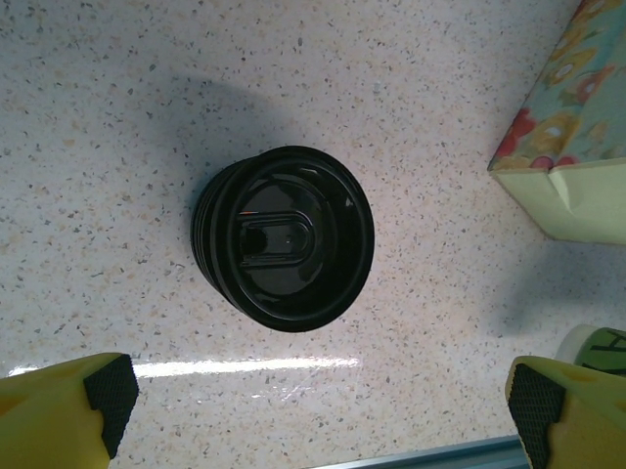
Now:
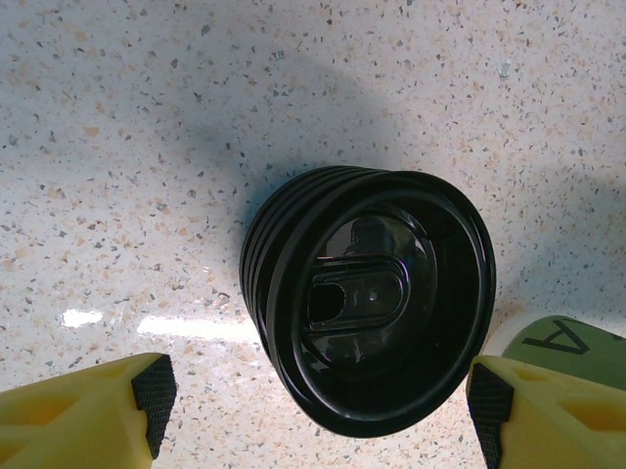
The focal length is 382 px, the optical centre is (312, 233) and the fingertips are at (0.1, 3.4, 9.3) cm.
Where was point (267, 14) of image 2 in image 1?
[197, 55]
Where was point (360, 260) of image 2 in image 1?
[275, 214]
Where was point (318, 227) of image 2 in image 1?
[238, 185]
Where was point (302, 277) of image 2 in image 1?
[233, 221]
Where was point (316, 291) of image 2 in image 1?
[245, 234]
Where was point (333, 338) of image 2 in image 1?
[265, 272]
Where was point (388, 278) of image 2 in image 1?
[297, 226]
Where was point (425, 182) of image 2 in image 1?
[312, 154]
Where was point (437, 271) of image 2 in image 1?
[336, 224]
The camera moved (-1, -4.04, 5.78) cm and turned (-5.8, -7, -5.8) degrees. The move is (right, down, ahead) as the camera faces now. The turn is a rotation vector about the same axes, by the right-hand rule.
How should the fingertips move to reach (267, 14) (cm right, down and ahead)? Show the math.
Match in image 1: (197, 55)
Lens distortion: small
Without the rotation = (197, 55) rotated by (5.8, 7, 5.8) degrees = (262, 2)
Shift in y = 2 − 14 = -12 px
Pixels from centre = 2 − 233 = -231 px
Depth = (focal length × move down − pixels from centre × move ahead) ÷ shift = (382 × (-4.04) − (-231) × 5.78) ÷ (-12) = (-1543.28 − (-1335.18)) ÷ (-12) = -208.1 ÷ (-12) = 17.3 cm
Right of the camera = (x − centre x) × depth ÷ focal length = (267 − 312) × 17.3 ÷ 382 = -2.0 cm
Down from the camera = (y − centre y) × depth ÷ focal length = (14 − 233) × 17.3 ÷ 382 = -9.9 cm
Offset = (right, down, depth) − fingertips = (-2.0, -9.9, 17.3) − (0.1, 3.4, 9.3) = (-2.1, -13.3, 8.0) cm
Would the fingertips close on that exact spot? no
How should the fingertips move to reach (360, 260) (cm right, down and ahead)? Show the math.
Match in image 1: (275, 214)
Lens distortion: small
Without the rotation = (275, 214) rotated by (5.8, 7, 5.8) degrees = (326, 174)
Shift in y = 174 − 260 = -86 px
Pixels from centre = 174 − 233 = -59 px
Depth = (focal length × move down − pixels from centre × move ahead) ÷ shift = (382 × (-4.04) − (-59) × 5.78) ÷ (-86) = (-1543.28 − (-341.02)) ÷ (-86) = -1202.26 ÷ (-86) = 14.0 cm
Right of the camera = (x − centre x) × depth ÷ focal length = (360 − 312) × 14.0 ÷ 382 = 1.8 cm
Down from the camera = (y − centre y) × depth ÷ focal length = (260 − 233) × 14.0 ÷ 382 = 1.0 cm
Offset = (right, down, depth) − fingertips = (1.8, 1.0, 14.0) − (0.1, 3.4, 9.3) = (1.7, -2.4, 4.7) cm
Would the fingertips close on that exact spot? no
